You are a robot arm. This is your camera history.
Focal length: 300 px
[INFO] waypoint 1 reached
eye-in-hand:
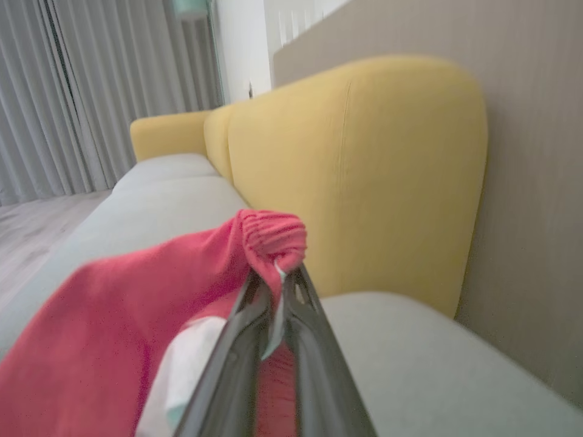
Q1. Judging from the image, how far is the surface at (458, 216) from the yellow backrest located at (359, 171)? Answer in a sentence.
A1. It comes to 21.7 cm.

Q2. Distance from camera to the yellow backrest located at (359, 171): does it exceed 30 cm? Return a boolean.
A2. true

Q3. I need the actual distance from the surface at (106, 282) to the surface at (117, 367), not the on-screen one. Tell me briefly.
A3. About 3.0 cm, straight-line.

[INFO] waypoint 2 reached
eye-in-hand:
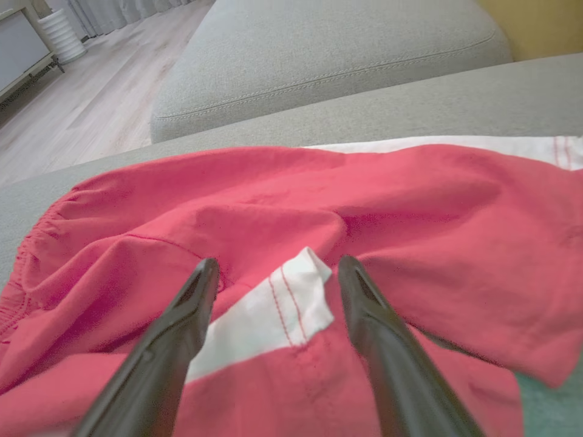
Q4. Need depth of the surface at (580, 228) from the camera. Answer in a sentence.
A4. The camera is 12.9 cm from the surface at (580, 228).

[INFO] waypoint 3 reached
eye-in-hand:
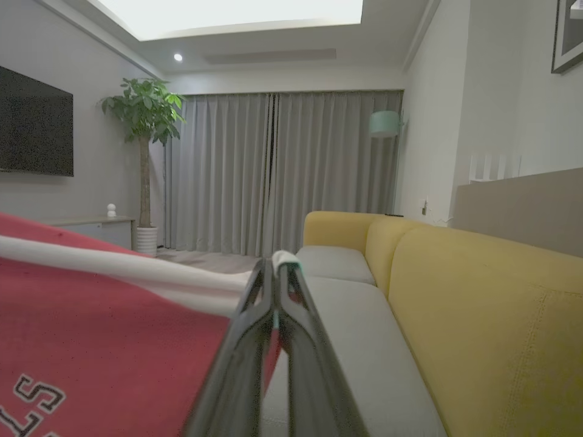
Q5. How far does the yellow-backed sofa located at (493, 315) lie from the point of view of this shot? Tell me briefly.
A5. About 53.1 cm from the camera.

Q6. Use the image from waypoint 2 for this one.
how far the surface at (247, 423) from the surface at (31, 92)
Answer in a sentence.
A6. That's roughly 316.1 cm.

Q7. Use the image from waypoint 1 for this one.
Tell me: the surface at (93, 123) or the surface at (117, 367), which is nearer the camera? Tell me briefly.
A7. The surface at (117, 367), it seems.

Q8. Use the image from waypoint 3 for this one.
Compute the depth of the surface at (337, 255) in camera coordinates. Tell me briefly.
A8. Somewhere near 223.5 cm.

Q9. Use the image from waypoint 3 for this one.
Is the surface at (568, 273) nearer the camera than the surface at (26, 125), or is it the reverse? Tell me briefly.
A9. The surface at (568, 273).

